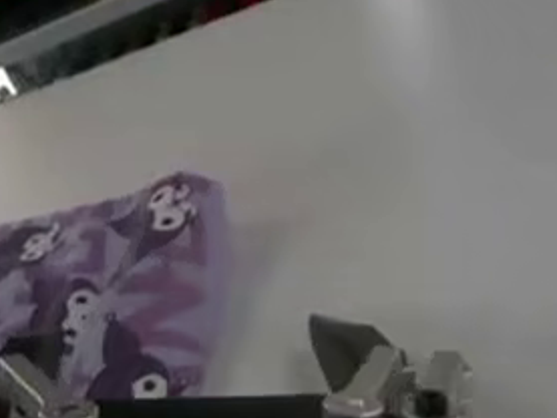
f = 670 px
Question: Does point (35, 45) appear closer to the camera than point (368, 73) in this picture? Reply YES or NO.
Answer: NO.

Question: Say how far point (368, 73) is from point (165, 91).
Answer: 16.7 cm.

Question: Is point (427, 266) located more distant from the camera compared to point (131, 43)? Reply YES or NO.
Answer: NO.

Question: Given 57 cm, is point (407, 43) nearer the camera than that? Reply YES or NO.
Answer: YES.

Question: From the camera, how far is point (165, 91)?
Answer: 48.8 cm.

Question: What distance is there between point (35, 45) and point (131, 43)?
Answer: 22.6 cm.

